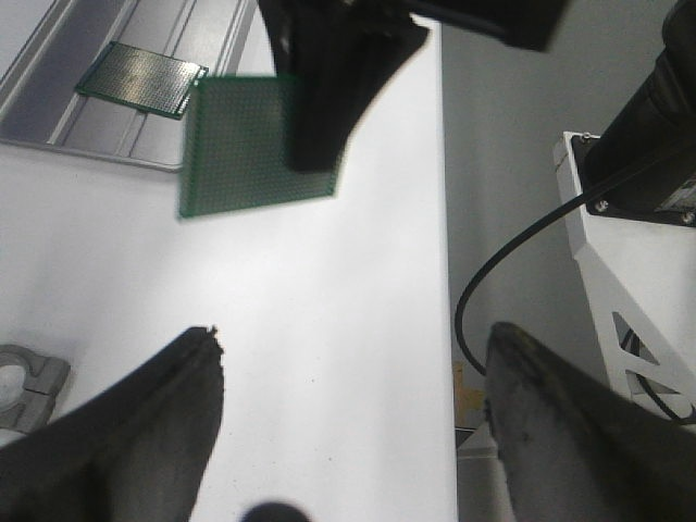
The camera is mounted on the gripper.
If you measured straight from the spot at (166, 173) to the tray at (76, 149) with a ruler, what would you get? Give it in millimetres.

60 mm

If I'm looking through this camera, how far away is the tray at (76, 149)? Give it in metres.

0.362 m

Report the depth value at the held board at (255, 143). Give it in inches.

8.3 in

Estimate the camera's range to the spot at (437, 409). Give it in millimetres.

308 mm

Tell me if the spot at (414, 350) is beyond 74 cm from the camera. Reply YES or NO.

NO

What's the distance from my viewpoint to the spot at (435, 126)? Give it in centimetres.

43.7 cm

